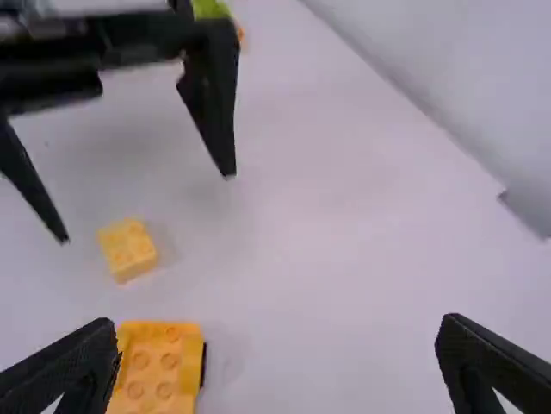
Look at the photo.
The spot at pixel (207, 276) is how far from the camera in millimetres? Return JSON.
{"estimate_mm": 261}
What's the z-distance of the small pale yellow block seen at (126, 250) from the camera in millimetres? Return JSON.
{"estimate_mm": 239}
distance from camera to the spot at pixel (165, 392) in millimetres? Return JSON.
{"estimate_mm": 191}
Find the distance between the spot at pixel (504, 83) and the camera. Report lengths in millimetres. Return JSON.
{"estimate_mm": 388}
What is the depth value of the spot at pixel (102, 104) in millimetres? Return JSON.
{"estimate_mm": 346}
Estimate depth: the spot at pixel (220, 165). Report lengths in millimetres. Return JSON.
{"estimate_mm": 214}
